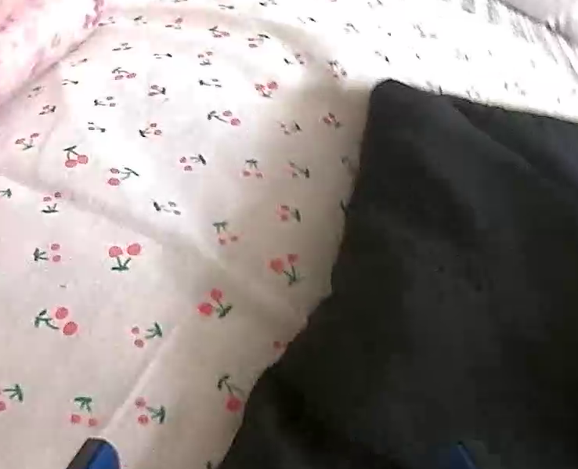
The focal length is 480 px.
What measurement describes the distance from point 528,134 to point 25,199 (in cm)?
28.6

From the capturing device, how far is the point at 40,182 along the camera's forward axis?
0.22 metres

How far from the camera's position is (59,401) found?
15.0cm

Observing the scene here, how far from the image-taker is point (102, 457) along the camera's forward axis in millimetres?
95

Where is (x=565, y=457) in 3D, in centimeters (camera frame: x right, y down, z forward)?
(10.8, 8.0, 14.8)

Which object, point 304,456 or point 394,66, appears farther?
point 394,66

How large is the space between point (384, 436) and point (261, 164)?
15.0 centimetres

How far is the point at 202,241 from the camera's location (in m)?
0.21

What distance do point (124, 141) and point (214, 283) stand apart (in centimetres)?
10.0

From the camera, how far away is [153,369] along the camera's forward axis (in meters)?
0.17

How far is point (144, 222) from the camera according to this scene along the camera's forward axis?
213 millimetres

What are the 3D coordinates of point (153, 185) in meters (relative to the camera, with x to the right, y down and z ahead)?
(-0.065, -0.025, 0.228)

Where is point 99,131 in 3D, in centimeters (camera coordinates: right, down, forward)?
(-10.0, -5.8, 24.1)

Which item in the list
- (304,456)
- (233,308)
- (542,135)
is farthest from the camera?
(542,135)

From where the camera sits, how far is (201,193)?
22.9cm

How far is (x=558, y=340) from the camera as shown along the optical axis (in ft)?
0.59

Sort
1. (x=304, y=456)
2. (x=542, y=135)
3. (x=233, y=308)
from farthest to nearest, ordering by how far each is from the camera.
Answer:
(x=542, y=135), (x=233, y=308), (x=304, y=456)

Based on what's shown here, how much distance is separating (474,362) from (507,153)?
142 millimetres

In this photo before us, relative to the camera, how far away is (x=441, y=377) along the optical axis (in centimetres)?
15.8

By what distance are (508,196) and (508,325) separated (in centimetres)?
8.1

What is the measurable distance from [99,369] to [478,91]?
10.95 inches

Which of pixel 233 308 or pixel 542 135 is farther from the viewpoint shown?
pixel 542 135

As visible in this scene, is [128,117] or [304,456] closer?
[304,456]
